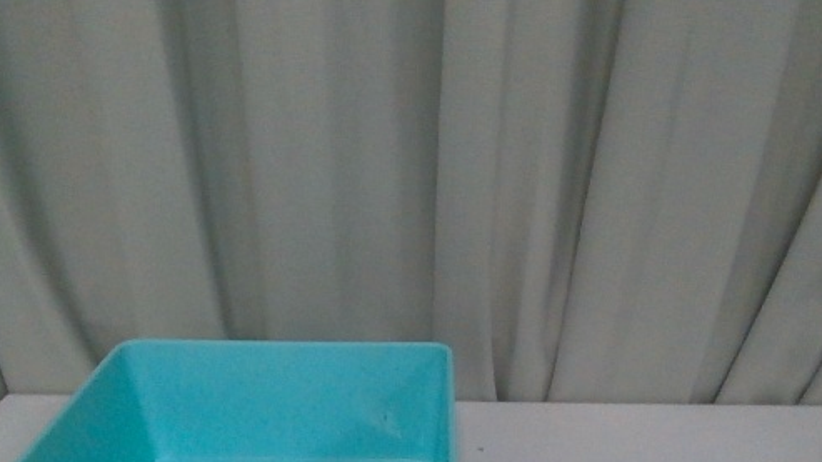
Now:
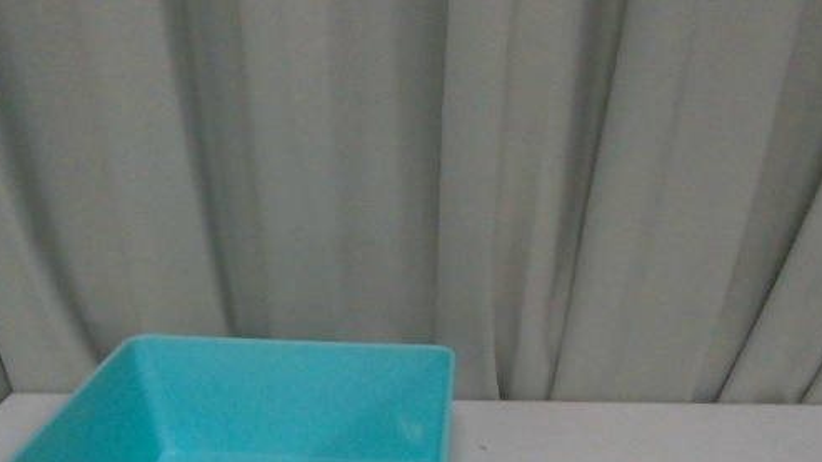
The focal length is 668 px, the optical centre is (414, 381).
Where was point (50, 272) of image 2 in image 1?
[46, 275]
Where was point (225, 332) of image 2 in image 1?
[221, 334]
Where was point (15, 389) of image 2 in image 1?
[12, 390]
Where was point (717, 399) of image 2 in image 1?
[715, 400]
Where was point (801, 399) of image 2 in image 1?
[798, 400]
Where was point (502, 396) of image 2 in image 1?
[500, 397]
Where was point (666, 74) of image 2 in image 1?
[664, 74]
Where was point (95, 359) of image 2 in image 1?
[92, 361]
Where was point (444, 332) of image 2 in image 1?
[442, 333]
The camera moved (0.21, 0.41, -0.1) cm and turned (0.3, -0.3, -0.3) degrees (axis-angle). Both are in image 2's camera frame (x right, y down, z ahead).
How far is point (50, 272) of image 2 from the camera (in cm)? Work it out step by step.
Same point in image 1: (46, 275)
Lens distortion: small
Without the rotation = (46, 275) rotated by (-0.3, 0.3, 0.3) degrees = (51, 277)
Shift in y = 277 - 272 = 5 px, too small to triangulate
Estimated depth ≈ 54.2 cm
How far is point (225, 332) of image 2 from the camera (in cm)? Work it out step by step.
Same point in image 1: (221, 334)
Lens distortion: small
Without the rotation = (221, 334) rotated by (-0.3, 0.3, 0.3) degrees = (225, 337)
Shift in y = 337 - 332 = 5 px, too small to triangulate
Estimated depth ≈ 56.2 cm
